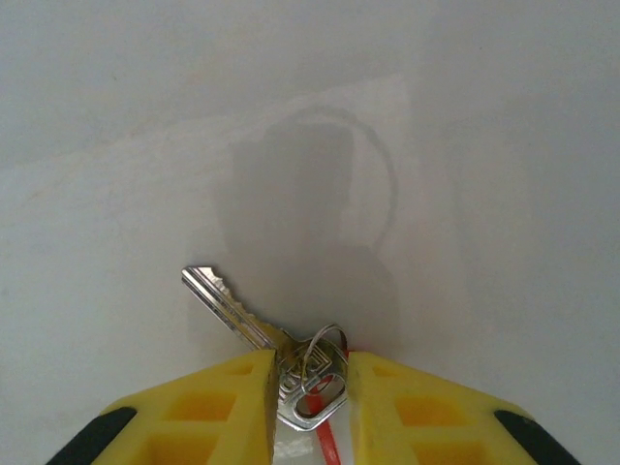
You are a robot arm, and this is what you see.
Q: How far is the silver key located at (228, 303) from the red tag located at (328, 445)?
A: 4.9 centimeters
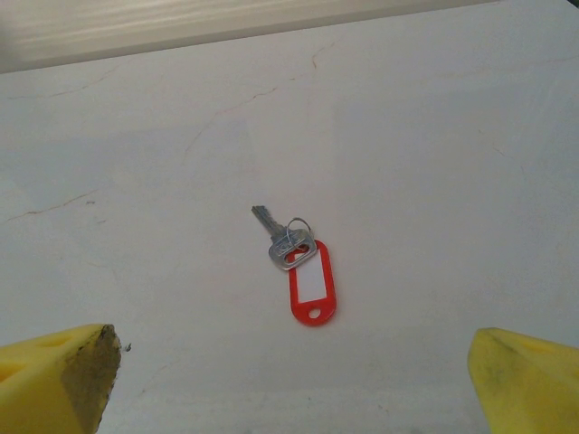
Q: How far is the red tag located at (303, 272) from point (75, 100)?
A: 29.7 centimeters
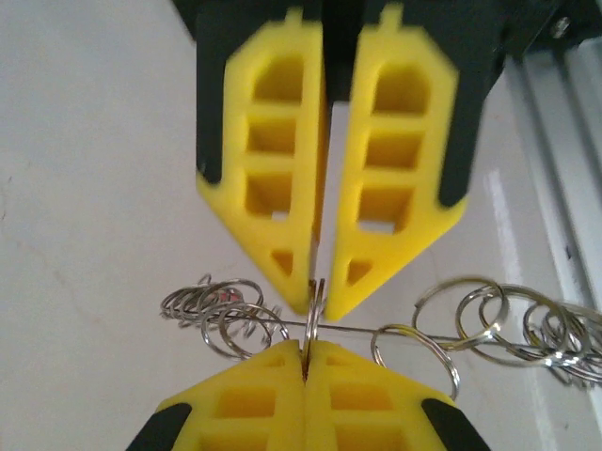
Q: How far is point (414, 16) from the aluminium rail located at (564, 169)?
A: 26.7 centimeters
